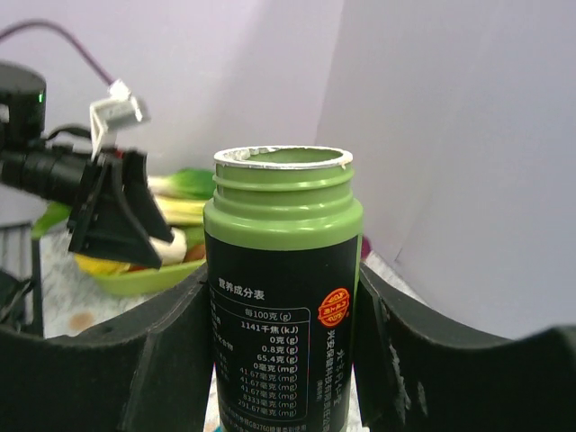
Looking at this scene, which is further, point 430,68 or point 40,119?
point 430,68

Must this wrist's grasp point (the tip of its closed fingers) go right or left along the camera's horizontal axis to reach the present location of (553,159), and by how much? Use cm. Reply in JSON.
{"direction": "right", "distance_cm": 41.1}

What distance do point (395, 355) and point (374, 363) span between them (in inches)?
0.85

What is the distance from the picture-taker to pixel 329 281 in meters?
0.096

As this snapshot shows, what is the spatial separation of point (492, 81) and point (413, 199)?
0.277 metres

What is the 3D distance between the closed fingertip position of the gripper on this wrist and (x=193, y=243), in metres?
0.613

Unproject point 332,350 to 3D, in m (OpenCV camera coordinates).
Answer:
(0.013, 0.039, 0.104)

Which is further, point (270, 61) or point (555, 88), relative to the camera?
point (270, 61)

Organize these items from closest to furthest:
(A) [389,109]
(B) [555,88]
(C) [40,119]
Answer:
(C) [40,119]
(B) [555,88]
(A) [389,109]

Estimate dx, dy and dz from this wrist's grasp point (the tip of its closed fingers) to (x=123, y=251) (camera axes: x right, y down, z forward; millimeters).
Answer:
(-165, 13, 208)

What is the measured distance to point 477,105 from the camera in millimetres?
627

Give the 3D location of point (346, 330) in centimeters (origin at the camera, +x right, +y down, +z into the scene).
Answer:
(1.8, 3.4, 10.7)

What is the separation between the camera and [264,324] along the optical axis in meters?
0.096

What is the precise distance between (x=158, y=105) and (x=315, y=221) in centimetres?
77.1

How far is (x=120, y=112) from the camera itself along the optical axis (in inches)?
13.88

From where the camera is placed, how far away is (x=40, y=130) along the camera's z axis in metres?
0.342

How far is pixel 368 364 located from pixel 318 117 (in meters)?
0.961

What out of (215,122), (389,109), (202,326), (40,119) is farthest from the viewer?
(215,122)

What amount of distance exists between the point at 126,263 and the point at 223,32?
582 millimetres

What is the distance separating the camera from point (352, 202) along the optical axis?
0.328 ft

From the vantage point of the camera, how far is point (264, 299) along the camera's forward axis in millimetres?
94

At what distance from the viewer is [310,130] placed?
40.04 inches

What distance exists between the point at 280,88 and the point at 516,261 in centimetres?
64.4

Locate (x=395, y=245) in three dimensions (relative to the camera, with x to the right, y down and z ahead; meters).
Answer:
(0.259, 0.061, 0.854)

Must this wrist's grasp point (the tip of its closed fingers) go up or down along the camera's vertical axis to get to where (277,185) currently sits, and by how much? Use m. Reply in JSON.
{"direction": "up", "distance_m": 0.027}

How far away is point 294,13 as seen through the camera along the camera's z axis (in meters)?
0.794

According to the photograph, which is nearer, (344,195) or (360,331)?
(344,195)
